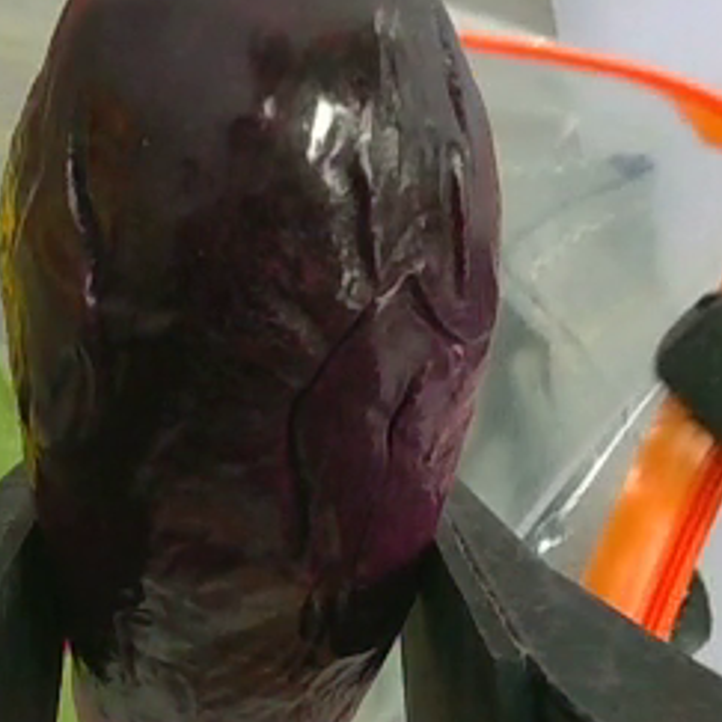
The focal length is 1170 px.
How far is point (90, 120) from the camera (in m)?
0.079
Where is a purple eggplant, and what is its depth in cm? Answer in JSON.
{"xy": [251, 209], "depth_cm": 7.8}
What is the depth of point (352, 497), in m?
0.096
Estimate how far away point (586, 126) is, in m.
0.738
